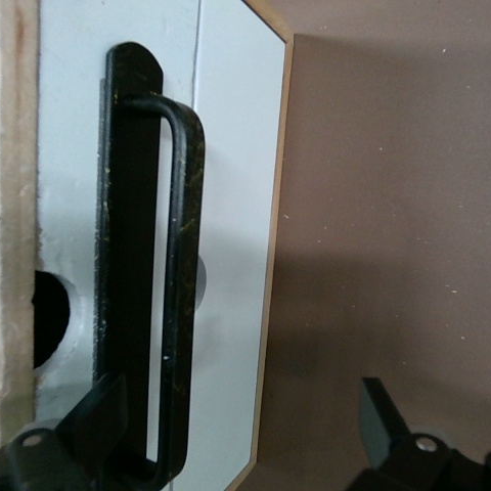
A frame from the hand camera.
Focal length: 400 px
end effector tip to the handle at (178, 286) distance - 0.055 m
